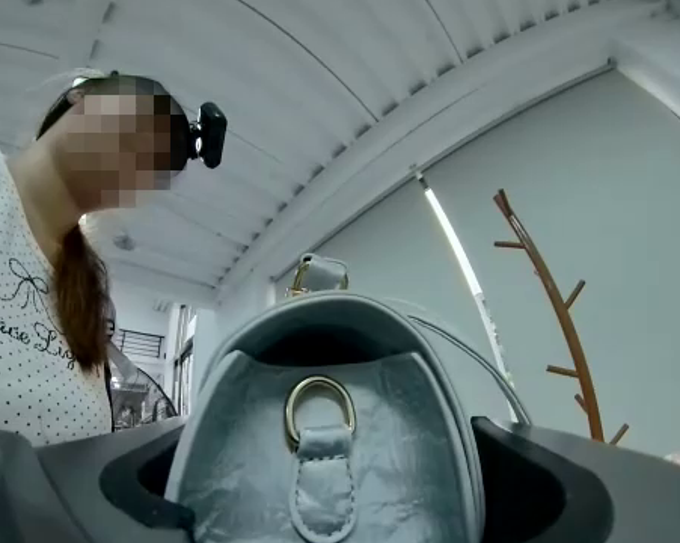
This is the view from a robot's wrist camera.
From where this photo was taken, how far away is the surface at (201, 208), in cm? Number only.

214

distance camera the surface at (323, 251)
Give it in cm. Number only.

228

Report the point-to-point distance between the surface at (323, 251) and the surface at (428, 172). Give it in cm. Number only.

118

From this vantage point, how far off is the surface at (165, 245), in cm? Number only.

245

The surface at (349, 162) or the surface at (285, 198): which one is nearer the camera?

surface at (349, 162)

What's the distance to the surface at (370, 195) from the camera position, in cm? Number only.

192

the depth at the surface at (428, 172), in cm? Number only.

165

I'm wondering how far the surface at (165, 245) is from the surface at (370, 195). Give it in cm. Number only.

250

